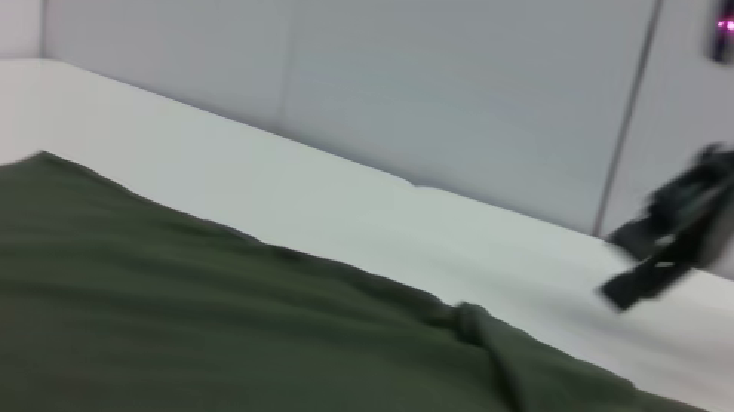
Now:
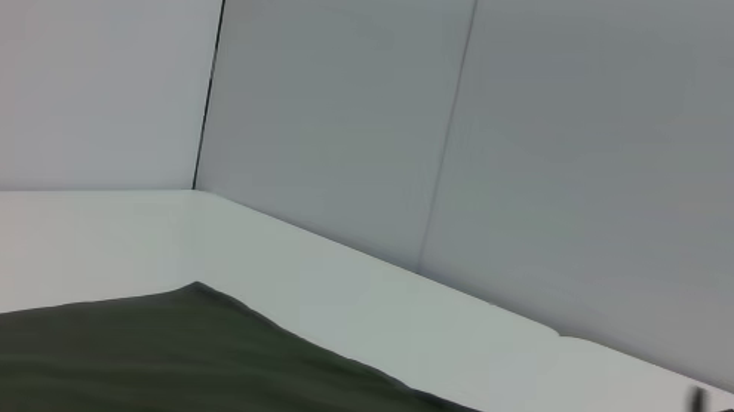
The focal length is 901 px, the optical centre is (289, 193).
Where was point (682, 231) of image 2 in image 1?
[525, 78]
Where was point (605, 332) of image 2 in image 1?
[455, 180]
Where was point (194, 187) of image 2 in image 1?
[41, 55]
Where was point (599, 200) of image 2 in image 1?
[448, 51]
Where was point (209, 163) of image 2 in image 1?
[55, 30]
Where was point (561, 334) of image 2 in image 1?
[415, 184]
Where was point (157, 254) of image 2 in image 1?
[0, 125]
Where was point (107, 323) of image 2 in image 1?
out of view
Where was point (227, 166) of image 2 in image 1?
[75, 32]
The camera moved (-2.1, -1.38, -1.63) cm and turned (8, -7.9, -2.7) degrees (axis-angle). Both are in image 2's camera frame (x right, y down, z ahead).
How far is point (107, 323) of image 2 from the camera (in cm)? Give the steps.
Match in image 1: out of view, so can't triangulate
Estimated depth ≈ 72.3 cm
